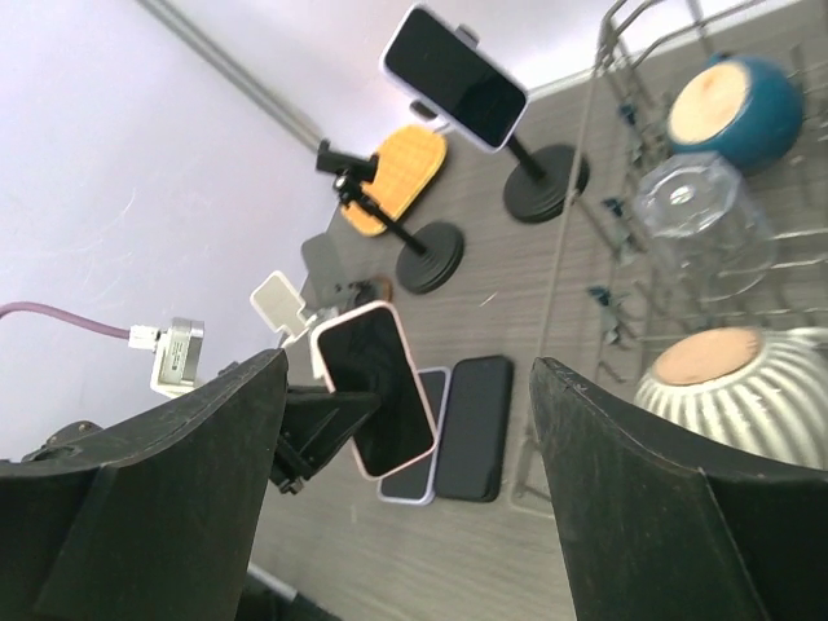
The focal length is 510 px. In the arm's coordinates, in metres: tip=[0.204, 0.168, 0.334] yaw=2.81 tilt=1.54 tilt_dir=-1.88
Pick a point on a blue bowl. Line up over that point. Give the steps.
Blue bowl: pixel (748, 122)
Where the gripper would land: (714, 558)
Offset right in the picture: about 0.137 m
Offset up in the picture: about 0.244 m
Picture right, in the arm's axes = (cos(yaw), sin(yaw)) = (cos(2.81), sin(2.81)) = (-0.946, 0.326)
Picture up, in the arm's axes = (-sin(yaw), cos(yaw)) = (-0.326, -0.946)
Move = offset right * picture right + offset up * picture up = 0.137 * (-0.946, 0.326) + 0.244 * (-0.326, -0.946) = (-0.209, -0.186) m
Target = tip + move = (0.204, 0.168) + (-0.209, -0.186) = (-0.005, -0.018) m
Distance to move = sqrt((-0.209)^2 + (-0.186)^2) = 0.280 m
Lined up before the move (within 0.02 m)? 0.280 >= 0.02, so no
